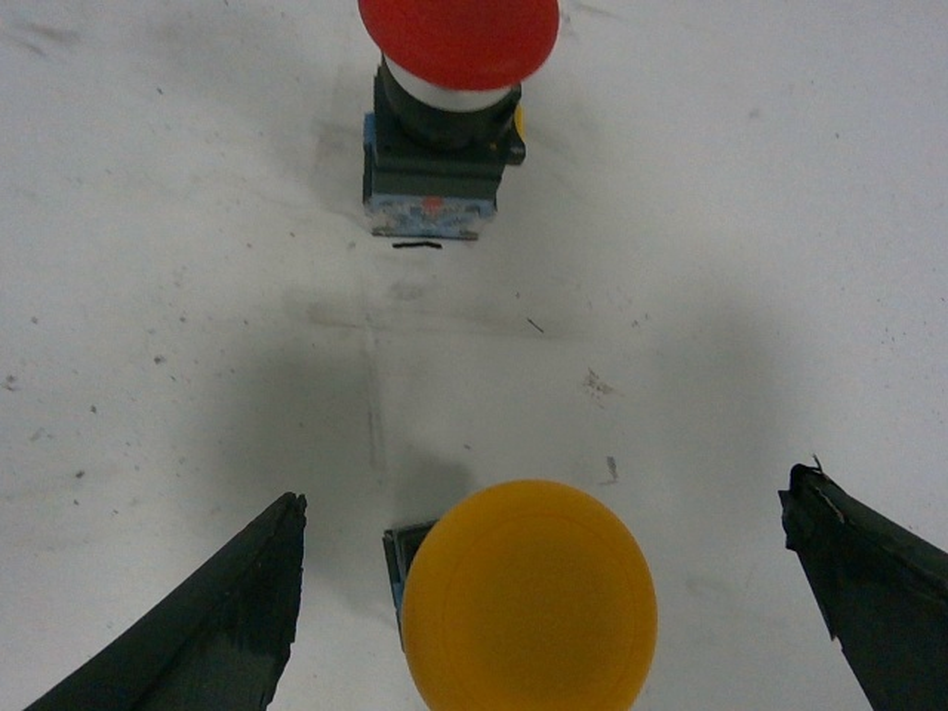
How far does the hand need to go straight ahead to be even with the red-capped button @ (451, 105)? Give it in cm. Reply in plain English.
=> I'd say 6.1 centimetres.
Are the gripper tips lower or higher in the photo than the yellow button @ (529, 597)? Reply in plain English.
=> The gripper tips are higher in the photo.
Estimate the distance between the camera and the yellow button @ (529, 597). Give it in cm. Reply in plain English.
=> Roughly 8.6 centimetres.
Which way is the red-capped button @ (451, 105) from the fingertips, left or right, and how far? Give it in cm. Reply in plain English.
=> 1.3 centimetres to the left to line up with the red-capped button @ (451, 105).
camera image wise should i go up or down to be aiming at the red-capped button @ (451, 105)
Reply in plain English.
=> The answer is up.
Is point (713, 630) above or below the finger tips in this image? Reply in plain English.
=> Point (713, 630) appears below the finger tips in the image.
